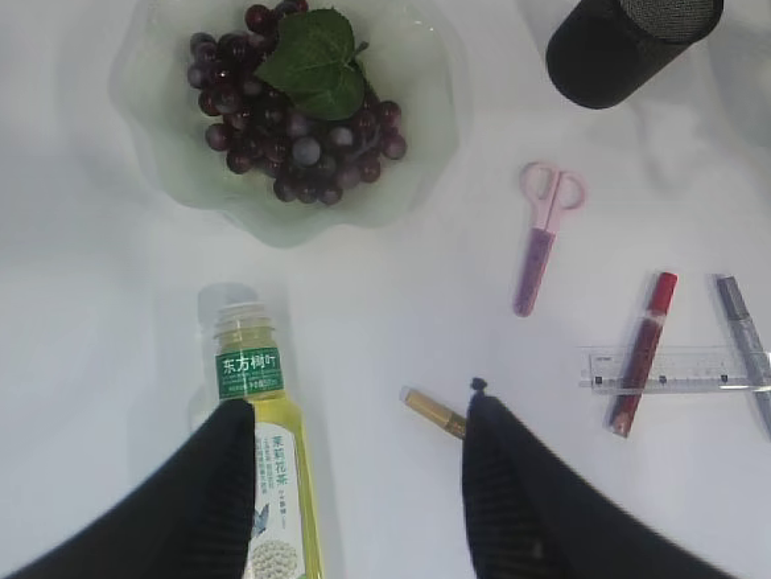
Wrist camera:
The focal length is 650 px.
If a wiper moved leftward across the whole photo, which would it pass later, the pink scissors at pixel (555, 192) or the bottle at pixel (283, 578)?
the bottle
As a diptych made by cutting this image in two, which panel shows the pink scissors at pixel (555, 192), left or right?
right
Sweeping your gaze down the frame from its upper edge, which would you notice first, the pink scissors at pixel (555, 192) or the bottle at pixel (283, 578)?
the pink scissors
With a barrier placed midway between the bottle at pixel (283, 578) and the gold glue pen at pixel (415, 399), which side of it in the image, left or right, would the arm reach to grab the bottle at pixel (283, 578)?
left
